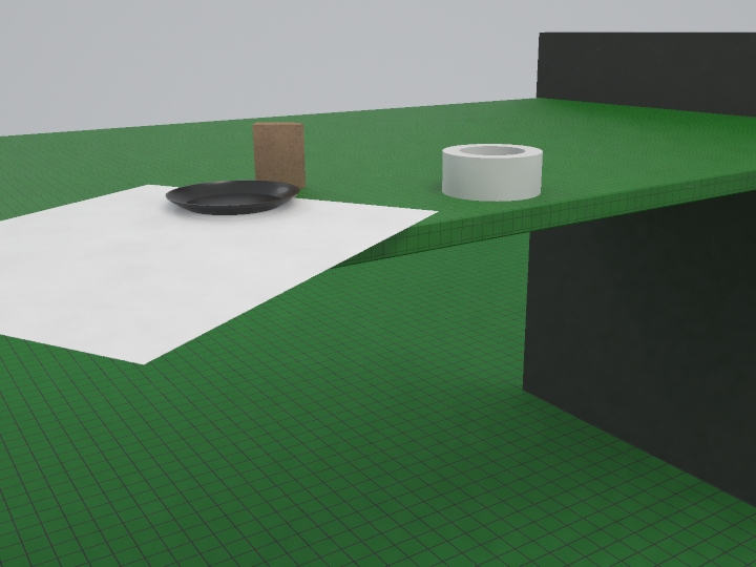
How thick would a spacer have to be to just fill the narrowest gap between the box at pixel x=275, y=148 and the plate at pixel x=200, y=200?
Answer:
2.7cm.
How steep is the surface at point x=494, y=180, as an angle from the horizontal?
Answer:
90 degrees.
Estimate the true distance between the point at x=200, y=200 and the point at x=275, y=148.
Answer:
11.9cm.
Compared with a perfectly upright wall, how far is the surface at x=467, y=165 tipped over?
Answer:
0 degrees.
